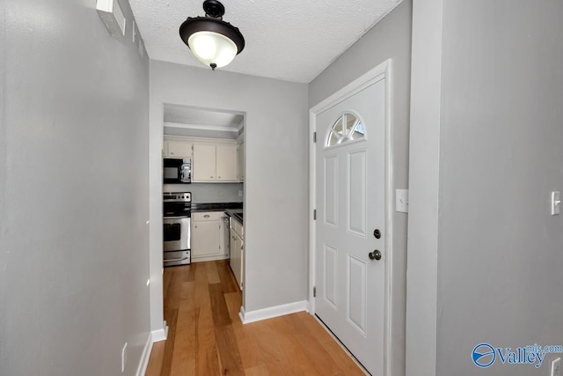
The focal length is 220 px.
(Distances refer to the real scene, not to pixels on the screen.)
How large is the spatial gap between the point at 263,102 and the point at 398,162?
1414mm

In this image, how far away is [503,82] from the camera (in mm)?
1099

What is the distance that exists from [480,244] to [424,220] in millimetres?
331

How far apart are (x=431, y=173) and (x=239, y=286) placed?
2.62 m

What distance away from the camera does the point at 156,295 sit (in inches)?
76.6

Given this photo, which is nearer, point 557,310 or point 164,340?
point 557,310

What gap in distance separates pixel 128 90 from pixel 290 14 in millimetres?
1096

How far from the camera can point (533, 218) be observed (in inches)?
47.6

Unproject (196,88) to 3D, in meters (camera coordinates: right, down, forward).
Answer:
(-0.77, -0.90, 2.02)

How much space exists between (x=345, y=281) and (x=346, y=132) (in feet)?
4.02

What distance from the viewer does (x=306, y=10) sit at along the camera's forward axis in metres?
1.36

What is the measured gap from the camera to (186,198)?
3910 millimetres

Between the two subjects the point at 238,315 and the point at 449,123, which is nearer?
the point at 449,123

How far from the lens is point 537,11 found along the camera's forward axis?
3.84 feet

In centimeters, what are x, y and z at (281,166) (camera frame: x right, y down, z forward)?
(0, -22, 229)

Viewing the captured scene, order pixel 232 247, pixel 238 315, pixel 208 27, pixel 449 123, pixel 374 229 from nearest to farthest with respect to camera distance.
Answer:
pixel 449 123, pixel 208 27, pixel 374 229, pixel 238 315, pixel 232 247

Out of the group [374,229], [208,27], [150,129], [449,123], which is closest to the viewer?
[449,123]

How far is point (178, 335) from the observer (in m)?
1.97

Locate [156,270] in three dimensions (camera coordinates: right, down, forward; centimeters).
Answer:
(-108, 71, 193)

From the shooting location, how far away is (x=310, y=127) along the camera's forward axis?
2297 mm

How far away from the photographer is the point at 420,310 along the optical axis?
1.05 metres

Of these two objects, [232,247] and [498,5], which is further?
[232,247]

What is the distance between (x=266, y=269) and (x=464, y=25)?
2.22 metres
